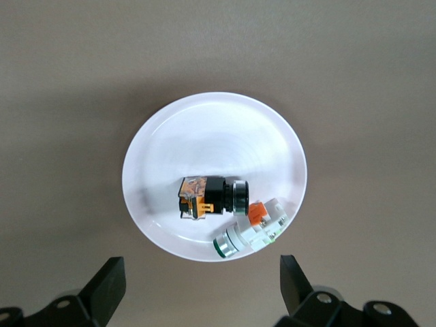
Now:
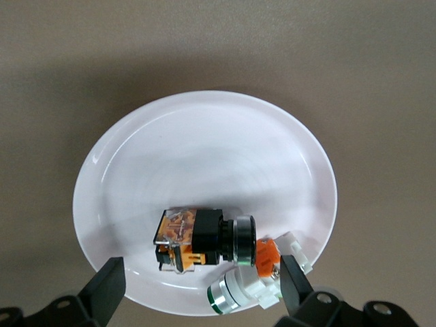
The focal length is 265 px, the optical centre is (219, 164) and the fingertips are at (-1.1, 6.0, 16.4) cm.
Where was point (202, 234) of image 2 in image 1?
[211, 190]
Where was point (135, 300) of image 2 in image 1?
[159, 246]
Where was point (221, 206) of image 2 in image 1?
[224, 176]
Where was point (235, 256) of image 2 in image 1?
[234, 207]
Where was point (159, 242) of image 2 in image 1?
[182, 195]
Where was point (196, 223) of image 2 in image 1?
[207, 184]
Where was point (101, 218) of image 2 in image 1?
[138, 183]
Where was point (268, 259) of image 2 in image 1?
[258, 214]
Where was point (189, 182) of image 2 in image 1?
[202, 158]
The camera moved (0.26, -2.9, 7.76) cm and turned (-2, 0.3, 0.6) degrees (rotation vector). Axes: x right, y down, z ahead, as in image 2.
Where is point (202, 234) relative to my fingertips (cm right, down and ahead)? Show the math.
Match in image 1: (211, 190)
Lens distortion: small
Without the rotation = (211, 190) rotated by (2, -0.3, -0.6) degrees = (210, 181)
Shift in y = 181 − 234 = -53 px
Pixels from centre = 181 − 164 = 17 px
Depth = (focal length × move down − pixels from centre × move ahead) / shift = (265 × (-2.9) − 17 × 7.76) / (-53) = (-768.5 − 131.92) / (-53) = -900.42 / (-53) = 17.0 cm
Right of the camera = (x − centre x) × depth / focal length = (202 − 219) × 17.0 / 265 = -1.1 cm
Down from the camera = (y − centre y) × depth / focal length = (234 − 164) × 17.0 / 265 = 4.5 cm
Offset = (right, down, depth) − fingertips = (-1.1, 4.5, 17.0) − (-1.1, 6.0, 16.4) = (0.0, -1.5, 0.6) cm
Would the fingertips close on that exact spot? maybe
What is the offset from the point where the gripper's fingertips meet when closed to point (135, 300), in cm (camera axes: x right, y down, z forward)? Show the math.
Match in image 1: (159, 246)
Lens distortion: small
Without the rotation = (159, 246) rotated by (2, -0.3, -0.6) degrees = (159, 237)
Shift in y = 237 − 300 = -63 px
Pixels from centre = 237 − 164 = 73 px
Depth = (focal length × move down − pixels from centre × move ahead) / shift = (265 × (-2.9) − 73 × 7.76) / (-63) = (-768.5 − 566.48) / (-63) = -1334.98 / (-63) = 21.2 cm
Right of the camera ≈ -6.7 cm
Down from the camera ≈ 11.1 cm
Offset = (right, down, depth) − fingertips = (-6.7, 11.1, 21.2) − (-1.1, 6.0, 16.4) = (-5.6, 5.1, 4.8) cm
Would the fingertips close on that exact spot? no
